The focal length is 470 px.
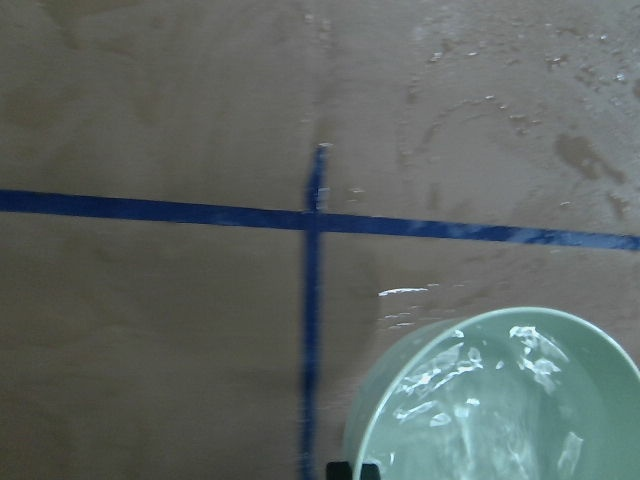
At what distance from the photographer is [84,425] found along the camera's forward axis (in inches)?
8.84

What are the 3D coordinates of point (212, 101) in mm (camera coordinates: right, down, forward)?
(-55, -72, 236)

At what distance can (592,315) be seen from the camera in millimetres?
312

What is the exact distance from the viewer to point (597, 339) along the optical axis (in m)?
0.19

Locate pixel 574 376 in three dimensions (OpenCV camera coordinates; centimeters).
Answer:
(11.2, 5.9, 20.5)

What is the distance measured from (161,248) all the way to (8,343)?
0.264 feet

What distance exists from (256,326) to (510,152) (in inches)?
7.36

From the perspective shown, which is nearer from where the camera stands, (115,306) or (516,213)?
(115,306)

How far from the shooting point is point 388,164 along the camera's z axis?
0.871ft

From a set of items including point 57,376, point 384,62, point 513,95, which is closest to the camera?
point 57,376

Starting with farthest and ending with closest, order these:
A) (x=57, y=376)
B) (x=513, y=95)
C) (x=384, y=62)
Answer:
(x=513, y=95), (x=384, y=62), (x=57, y=376)

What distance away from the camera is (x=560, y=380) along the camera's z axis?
0.680 feet

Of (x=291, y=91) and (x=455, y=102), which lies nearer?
(x=291, y=91)

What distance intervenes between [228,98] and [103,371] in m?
0.15

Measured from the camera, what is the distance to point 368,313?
0.27 m

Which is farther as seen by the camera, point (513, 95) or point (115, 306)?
point (513, 95)

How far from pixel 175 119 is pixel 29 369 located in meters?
0.14

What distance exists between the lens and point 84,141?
0.22 meters

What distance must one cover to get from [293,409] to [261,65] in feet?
0.61

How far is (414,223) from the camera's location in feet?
0.89

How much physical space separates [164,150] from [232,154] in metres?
0.03

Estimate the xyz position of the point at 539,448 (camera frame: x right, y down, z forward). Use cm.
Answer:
(10.0, 9.4, 21.2)

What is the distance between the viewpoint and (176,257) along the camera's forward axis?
0.23 metres
